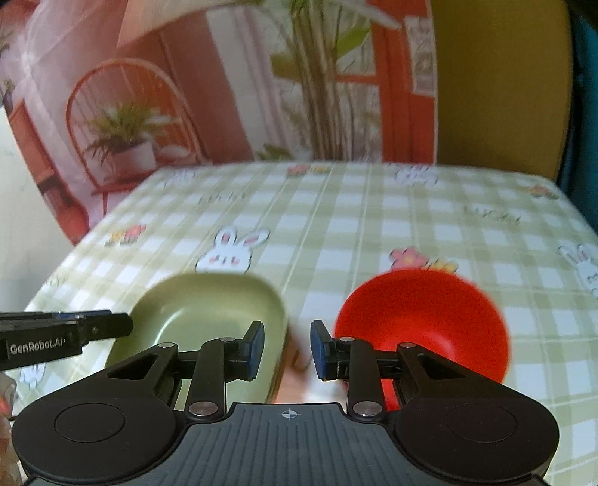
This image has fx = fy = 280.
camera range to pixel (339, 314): 0.184 meters
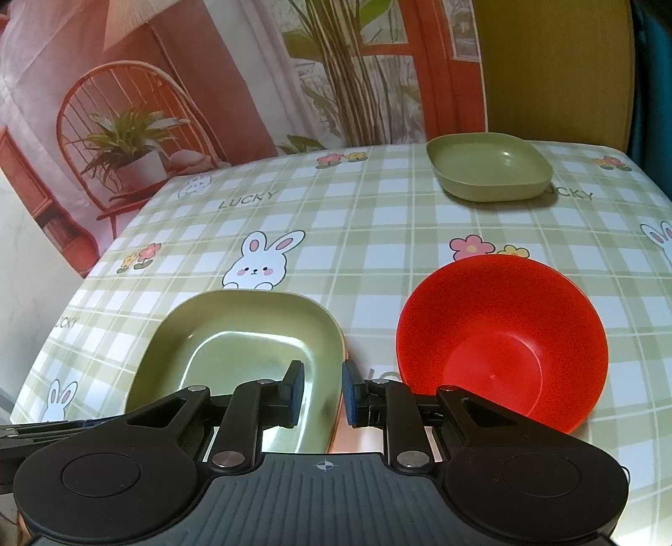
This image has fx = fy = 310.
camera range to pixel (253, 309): 0.211 meters
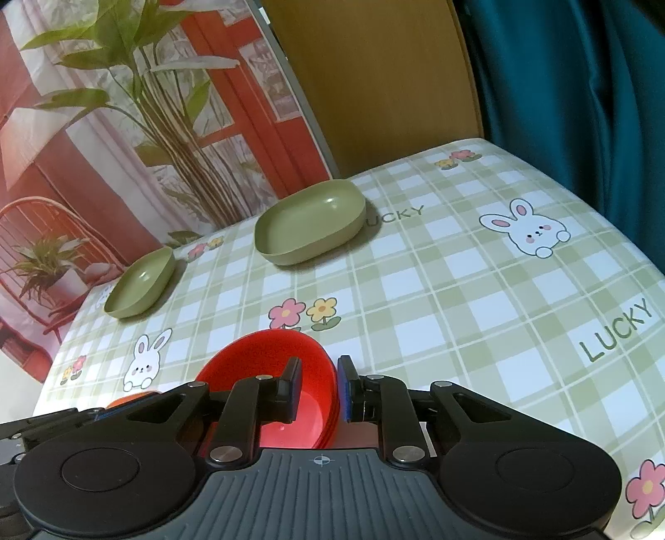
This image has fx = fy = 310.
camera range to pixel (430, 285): 0.274 meters
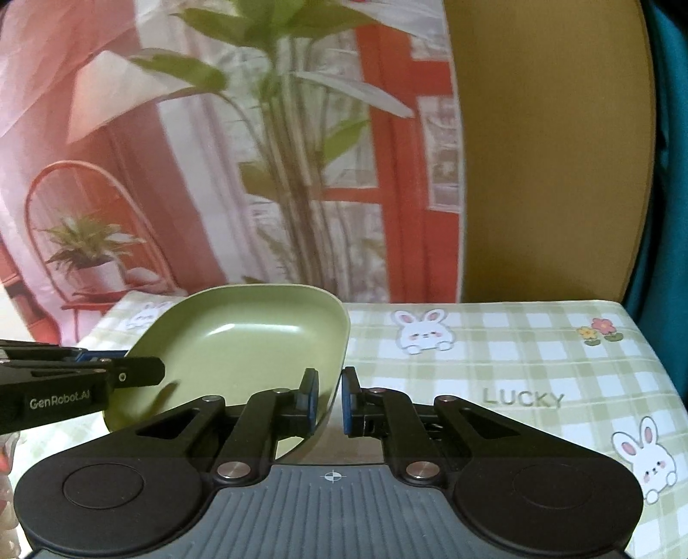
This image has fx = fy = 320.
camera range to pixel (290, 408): 0.095 meters
